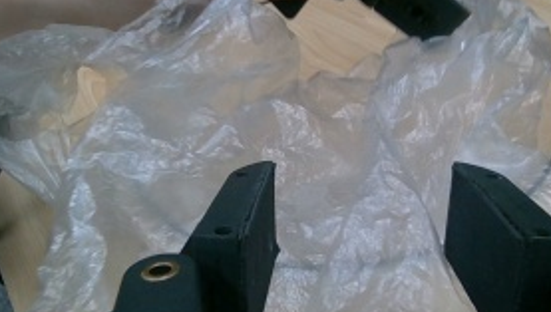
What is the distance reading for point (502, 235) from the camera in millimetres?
72

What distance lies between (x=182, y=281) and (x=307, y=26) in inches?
18.71

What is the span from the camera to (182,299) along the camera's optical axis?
61 millimetres

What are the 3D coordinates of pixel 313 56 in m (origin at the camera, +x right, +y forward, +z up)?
(0.042, 0.462, 0.106)

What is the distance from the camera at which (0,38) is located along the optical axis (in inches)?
8.57

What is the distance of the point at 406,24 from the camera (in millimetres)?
182

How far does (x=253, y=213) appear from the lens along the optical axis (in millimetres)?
81

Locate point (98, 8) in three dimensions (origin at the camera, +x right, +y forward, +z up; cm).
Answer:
(-7.6, 19.9, 6.4)

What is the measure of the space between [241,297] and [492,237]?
4.7 centimetres

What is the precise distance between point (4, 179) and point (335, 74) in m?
0.31

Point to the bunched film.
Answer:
(203, 98)

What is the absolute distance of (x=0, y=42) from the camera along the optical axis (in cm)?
21.7

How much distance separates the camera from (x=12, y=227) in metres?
0.37

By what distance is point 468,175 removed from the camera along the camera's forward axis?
3.54 inches
